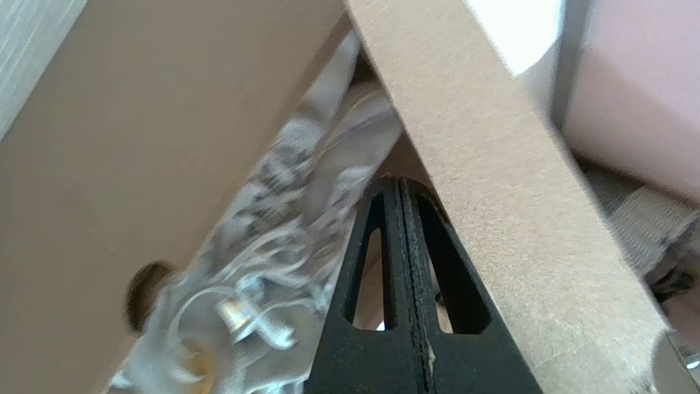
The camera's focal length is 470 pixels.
camera range to point (689, 41): 60.7 centimeters
camera range to point (605, 78): 76.7 centimeters
camera range to point (609, 71): 74.8 centimeters
camera range to point (642, 33): 64.2 centimeters
camera range to point (93, 81): 20.3 centimeters
camera range to point (580, 114): 89.5 centimeters
point (13, 17) depth estimate: 19.5 centimeters
point (605, 78) ↔ point (93, 81) distance: 78.9 centimeters
